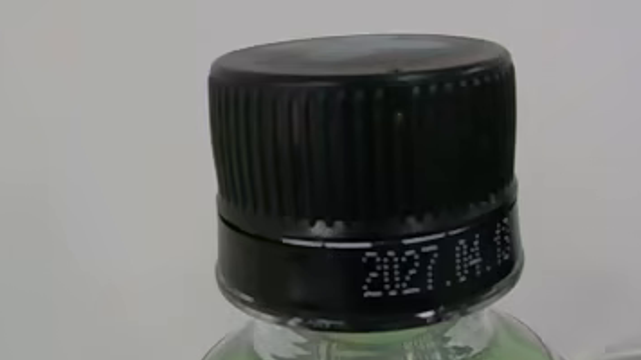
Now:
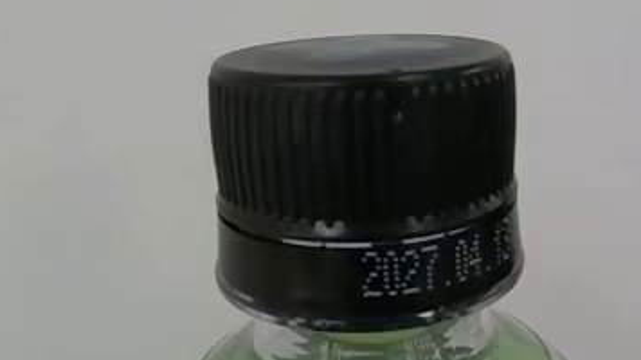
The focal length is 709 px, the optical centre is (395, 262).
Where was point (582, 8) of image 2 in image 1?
[569, 12]
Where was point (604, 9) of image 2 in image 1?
[585, 12]
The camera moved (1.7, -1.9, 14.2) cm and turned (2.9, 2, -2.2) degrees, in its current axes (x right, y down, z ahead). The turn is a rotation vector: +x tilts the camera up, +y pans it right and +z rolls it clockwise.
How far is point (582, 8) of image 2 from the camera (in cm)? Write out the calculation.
In image 1: (569, 12)
Lens distortion: small
Without the rotation = (569, 12) rotated by (-2.9, -2, 2.2) degrees = (549, 60)
Disparity in y = 60 - 8 = 52 px
Pixels from centre = 60 - 262 = -202 px
Depth = (focal length · move down - pixels from centre · move ahead) / disparity = (709 · (-1.9) - (-202) · 14.2) / 52 = (-1347.1 - (-2868.4)) / 52 = 1521.3 / 52 = 29.3 cm
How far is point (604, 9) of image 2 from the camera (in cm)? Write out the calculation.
In image 1: (585, 12)
Lens distortion: small
Without the rotation = (585, 12) rotated by (-2.9, -2, 2.2) degrees = (564, 60)
Disparity in y = 60 - 9 = 51 px
Pixels from centre = 60 - 262 = -202 px
Depth = (focal length · move down - pixels from centre · move ahead) / disparity = (709 · (-1.9) - (-202) · 14.2) / 51 = (-1347.1 - (-2868.4)) / 51 = 1521.3 / 51 = 29.8 cm
